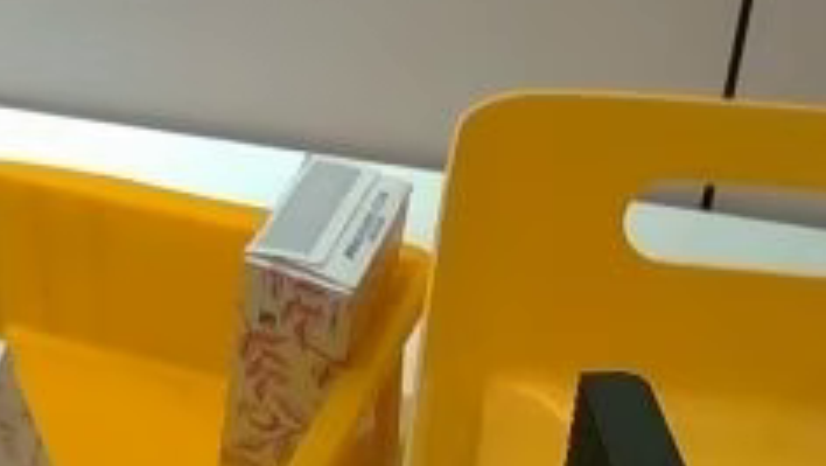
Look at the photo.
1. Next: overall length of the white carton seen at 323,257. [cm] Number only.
10.0
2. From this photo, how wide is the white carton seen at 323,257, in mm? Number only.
33
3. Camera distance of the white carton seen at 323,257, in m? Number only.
0.388
